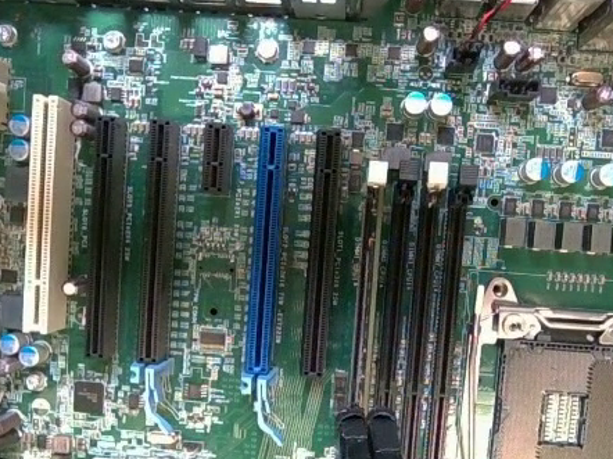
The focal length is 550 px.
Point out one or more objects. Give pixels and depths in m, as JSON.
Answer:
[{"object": "capacitor tops", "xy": [567, 171], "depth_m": 0.193}]

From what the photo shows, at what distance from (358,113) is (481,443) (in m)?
0.133

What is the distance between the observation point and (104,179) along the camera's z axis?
0.204 metres

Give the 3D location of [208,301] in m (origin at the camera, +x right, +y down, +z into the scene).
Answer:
(-0.037, 0.028, 0.209)

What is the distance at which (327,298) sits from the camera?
20.0cm

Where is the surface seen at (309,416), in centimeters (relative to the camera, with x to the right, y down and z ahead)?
(0.1, 7.2, 20.4)

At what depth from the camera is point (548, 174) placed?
20.1cm

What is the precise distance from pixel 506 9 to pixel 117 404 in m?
0.205

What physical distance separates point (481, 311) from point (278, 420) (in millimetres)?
88

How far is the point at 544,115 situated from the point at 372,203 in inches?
2.87

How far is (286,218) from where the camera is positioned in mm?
208

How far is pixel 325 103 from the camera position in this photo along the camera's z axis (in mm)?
208

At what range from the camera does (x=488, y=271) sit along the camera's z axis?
202 mm

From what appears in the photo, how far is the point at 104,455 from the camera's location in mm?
210

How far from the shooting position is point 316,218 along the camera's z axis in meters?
0.200
